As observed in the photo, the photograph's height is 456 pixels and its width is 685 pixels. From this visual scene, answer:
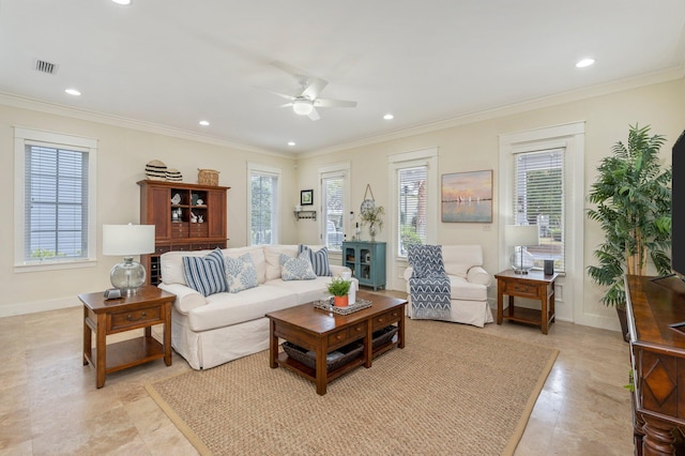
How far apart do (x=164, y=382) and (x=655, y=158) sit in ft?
16.8

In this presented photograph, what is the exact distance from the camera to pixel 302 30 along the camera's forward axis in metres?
2.65

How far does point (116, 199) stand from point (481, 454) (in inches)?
218

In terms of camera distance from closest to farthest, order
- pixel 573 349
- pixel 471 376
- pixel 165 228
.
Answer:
pixel 471 376 → pixel 573 349 → pixel 165 228

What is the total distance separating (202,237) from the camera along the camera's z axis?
17.8 ft

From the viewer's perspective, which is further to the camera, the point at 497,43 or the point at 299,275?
the point at 299,275

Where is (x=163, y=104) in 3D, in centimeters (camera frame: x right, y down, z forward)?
(-243, -167, 428)

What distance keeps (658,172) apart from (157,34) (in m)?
5.03

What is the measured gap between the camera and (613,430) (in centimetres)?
193

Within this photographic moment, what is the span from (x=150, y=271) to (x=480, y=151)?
519 cm

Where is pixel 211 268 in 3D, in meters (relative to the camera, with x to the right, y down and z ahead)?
(-1.38, 0.42, 3.31)

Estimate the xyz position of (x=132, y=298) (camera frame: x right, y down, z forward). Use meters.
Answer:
(-1.78, 0.59, 2.67)

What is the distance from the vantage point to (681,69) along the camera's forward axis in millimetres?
3236

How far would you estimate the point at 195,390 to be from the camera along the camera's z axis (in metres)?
2.40

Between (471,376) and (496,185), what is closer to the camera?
(471,376)

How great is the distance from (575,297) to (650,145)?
1.86 m

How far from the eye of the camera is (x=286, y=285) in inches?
149

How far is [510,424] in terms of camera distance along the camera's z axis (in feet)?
6.54

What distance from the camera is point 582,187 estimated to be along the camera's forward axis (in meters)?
3.81

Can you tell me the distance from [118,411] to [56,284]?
135 inches

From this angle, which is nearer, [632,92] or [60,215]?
[632,92]

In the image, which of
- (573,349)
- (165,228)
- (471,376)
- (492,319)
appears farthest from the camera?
(165,228)

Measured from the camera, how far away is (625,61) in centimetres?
316
